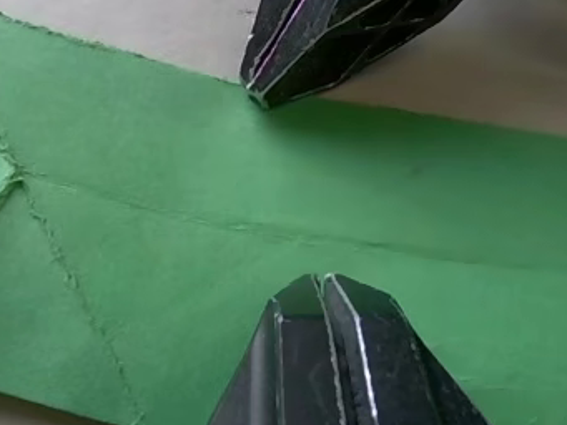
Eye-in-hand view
Is the distance from the camera to the spot at pixel (12, 387) greater than the distance to the spot at pixel (421, 138)? Return a boolean. false
Can you measure the spot at pixel (98, 125) to the spot at pixel (391, 158)? Somewhere around 0.052 metres.
Looking at this photo, what's the depth of the spot at pixel (120, 294)? Approximately 0.093 metres.
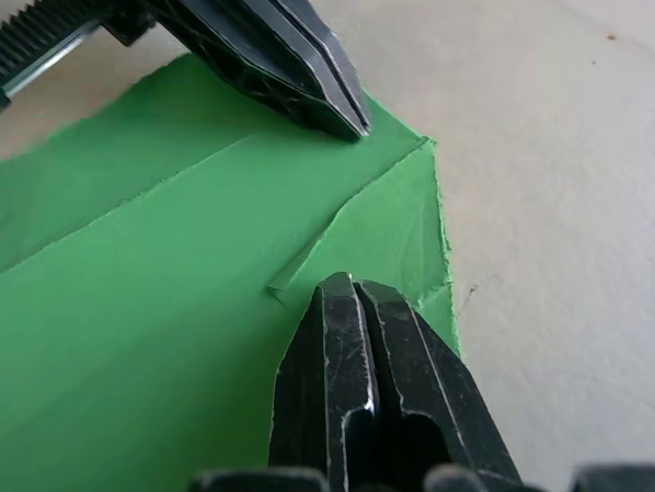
Is the distance from the camera to the spot at pixel (504, 390) greater than the distance to the spot at pixel (298, 358)? Return a boolean. true
Can you measure the spot at pixel (298, 358) to the spot at pixel (146, 168)? Somewhere around 0.083 metres.
Looking at this photo, what's the depth of the spot at pixel (382, 416)? Approximately 0.062 metres.
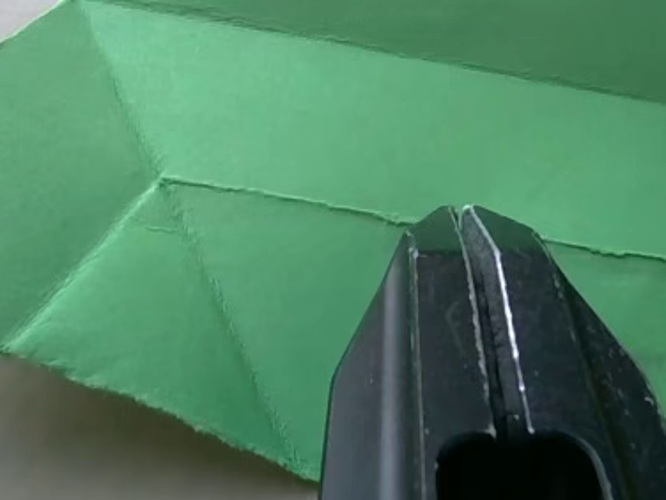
Is the distance from the camera to the spot at pixel (55, 316) greater than the distance to the spot at pixel (571, 43)? Return a boolean. false
Can you measure the spot at pixel (571, 43) to the spot at pixel (541, 75)? Somewhere around 0.009 metres.
Looking at this photo, what's the depth of the spot at pixel (73, 203)? Approximately 0.103 metres.
